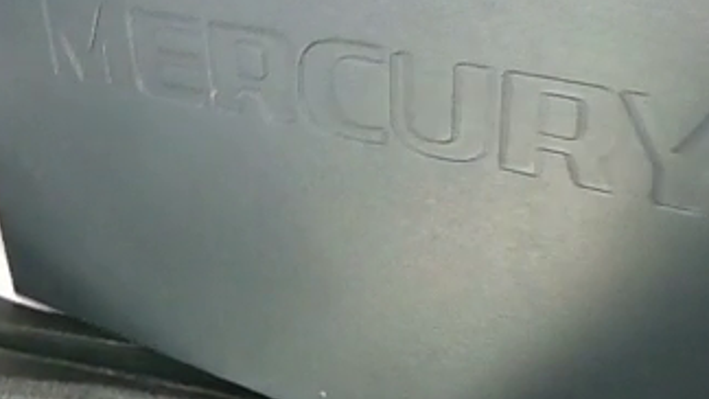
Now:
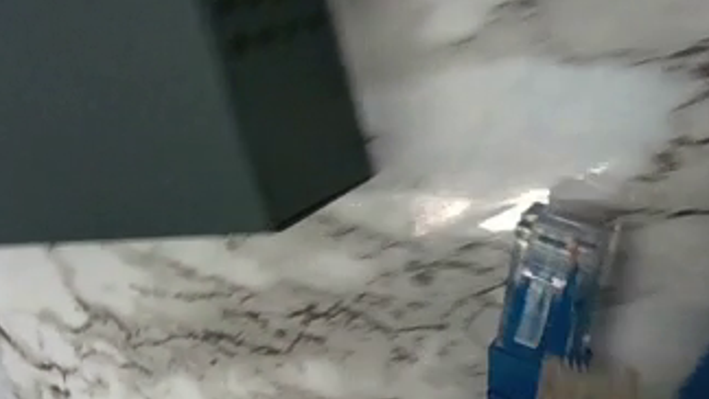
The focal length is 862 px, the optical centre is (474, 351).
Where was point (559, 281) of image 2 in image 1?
out of view
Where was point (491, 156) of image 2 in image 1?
out of view
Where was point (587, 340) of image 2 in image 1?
out of view
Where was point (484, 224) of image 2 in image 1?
out of view
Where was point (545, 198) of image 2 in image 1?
out of view
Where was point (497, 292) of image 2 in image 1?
out of view
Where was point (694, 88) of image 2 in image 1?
out of view
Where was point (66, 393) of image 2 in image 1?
out of view
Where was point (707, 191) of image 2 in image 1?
out of view
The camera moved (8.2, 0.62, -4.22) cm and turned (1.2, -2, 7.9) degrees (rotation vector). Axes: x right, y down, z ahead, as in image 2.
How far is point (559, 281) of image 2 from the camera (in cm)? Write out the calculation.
Match in image 1: out of view, so can't triangulate
Depth: about 12.0 cm
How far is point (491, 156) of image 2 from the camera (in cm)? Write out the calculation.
Match in image 1: out of view, so can't triangulate
Depth: about 12.1 cm
